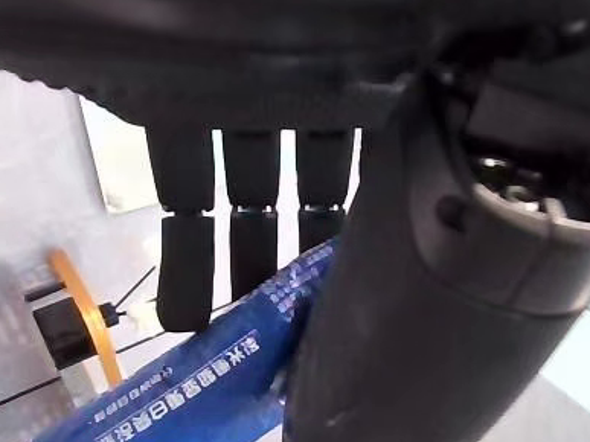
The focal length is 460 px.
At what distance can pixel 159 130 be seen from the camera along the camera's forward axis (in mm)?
133

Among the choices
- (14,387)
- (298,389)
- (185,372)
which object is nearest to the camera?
(298,389)

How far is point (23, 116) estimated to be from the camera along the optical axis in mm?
382

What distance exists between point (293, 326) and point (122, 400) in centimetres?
5.0

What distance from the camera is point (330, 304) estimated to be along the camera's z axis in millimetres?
72

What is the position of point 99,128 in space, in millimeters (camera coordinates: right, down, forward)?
(-177, -82, 437)

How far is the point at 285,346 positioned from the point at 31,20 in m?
0.092

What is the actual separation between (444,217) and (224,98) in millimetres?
48

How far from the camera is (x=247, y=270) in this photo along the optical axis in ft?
0.509

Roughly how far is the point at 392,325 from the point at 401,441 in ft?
0.077

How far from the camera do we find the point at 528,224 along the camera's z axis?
0.158 ft

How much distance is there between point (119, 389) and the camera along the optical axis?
0.412ft

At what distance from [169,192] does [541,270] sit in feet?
0.383

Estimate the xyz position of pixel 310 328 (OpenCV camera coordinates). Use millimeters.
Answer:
(3, 20, 83)

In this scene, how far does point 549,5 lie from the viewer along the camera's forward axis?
46 mm

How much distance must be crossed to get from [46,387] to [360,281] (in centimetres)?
56.8

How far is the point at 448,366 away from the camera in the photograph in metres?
0.060

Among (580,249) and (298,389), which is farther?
(298,389)

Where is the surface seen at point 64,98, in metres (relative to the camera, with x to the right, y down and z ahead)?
(-0.188, -0.099, 0.396)

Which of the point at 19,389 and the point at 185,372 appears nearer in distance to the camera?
the point at 185,372

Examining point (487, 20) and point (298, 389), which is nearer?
point (487, 20)

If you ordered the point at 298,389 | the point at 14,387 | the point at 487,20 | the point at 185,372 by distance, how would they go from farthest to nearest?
the point at 14,387
the point at 185,372
the point at 298,389
the point at 487,20

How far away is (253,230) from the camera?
0.149m
